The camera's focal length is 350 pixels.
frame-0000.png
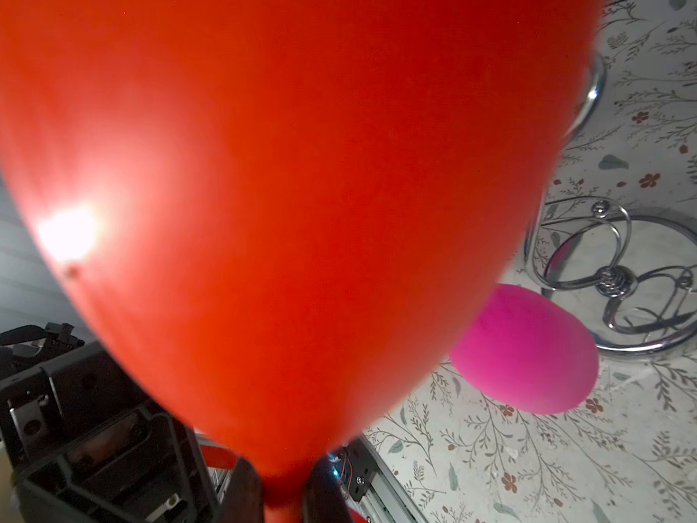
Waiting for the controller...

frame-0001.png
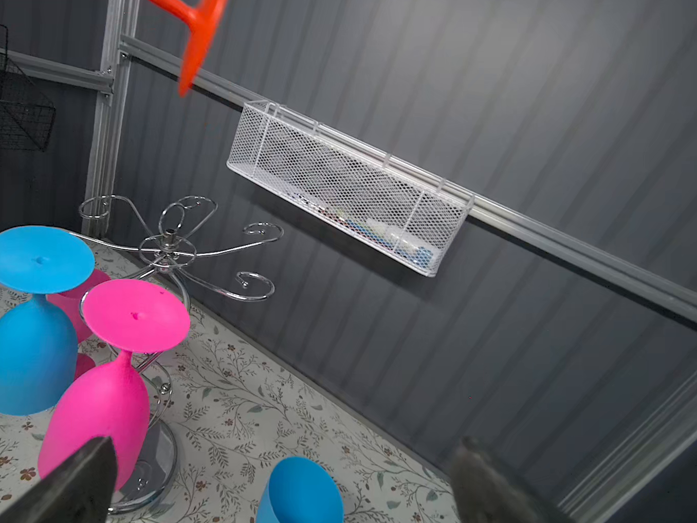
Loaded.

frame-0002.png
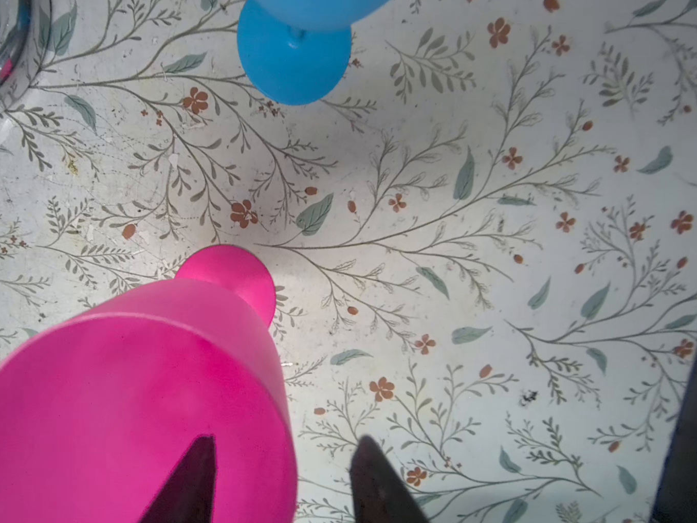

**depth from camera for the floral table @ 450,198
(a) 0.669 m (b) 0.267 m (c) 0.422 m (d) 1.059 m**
b

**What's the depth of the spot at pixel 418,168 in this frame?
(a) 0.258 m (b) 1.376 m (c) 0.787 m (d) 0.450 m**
a

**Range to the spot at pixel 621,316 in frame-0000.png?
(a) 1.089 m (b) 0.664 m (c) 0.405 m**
c

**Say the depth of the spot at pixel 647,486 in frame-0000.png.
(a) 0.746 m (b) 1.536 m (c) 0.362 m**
c

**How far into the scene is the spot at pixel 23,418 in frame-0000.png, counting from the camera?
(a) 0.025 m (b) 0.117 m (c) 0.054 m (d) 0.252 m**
b

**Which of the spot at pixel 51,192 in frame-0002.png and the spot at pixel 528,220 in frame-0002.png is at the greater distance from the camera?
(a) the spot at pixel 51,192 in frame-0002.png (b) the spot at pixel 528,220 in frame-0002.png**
b

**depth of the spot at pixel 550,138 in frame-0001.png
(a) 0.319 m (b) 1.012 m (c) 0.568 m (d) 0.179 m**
c

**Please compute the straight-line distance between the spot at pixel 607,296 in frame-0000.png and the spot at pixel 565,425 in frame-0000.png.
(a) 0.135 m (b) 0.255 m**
a

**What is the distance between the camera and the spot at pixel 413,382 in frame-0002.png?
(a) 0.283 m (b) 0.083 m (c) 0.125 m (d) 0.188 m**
a

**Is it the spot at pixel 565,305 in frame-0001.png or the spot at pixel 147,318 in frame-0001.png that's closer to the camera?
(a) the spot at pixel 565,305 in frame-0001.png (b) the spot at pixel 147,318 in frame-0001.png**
b

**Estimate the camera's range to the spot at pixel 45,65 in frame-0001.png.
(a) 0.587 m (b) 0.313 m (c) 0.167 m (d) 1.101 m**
a

